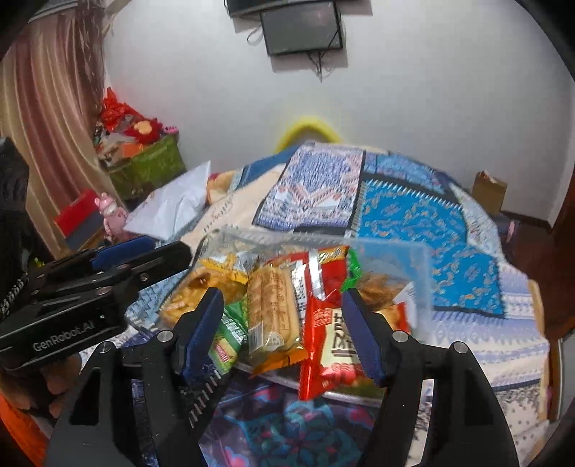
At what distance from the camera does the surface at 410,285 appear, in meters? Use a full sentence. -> From the lens, the surface at 410,285 is about 0.171 meters away.
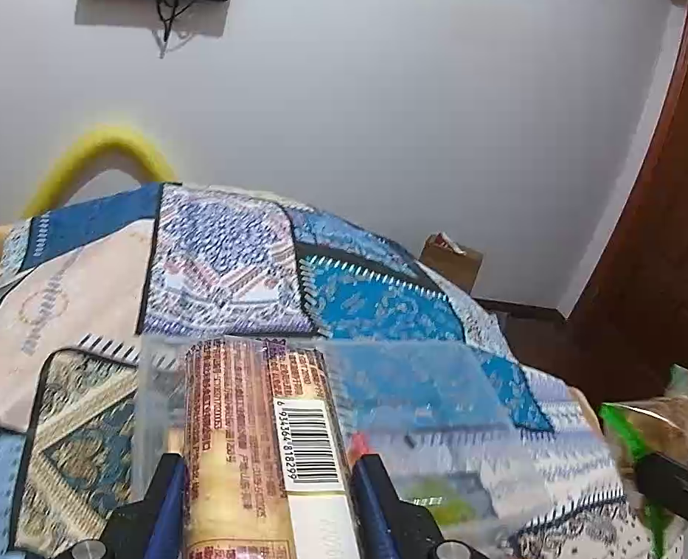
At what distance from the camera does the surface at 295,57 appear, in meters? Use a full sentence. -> From the lens, the surface at 295,57 is about 1.212 meters away.
